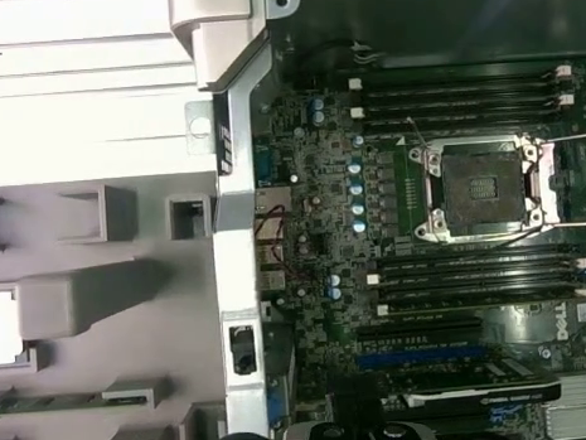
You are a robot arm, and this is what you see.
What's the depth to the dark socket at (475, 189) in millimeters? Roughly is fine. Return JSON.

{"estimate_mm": 350}

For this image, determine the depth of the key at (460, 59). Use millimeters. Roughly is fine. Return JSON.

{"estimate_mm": null}

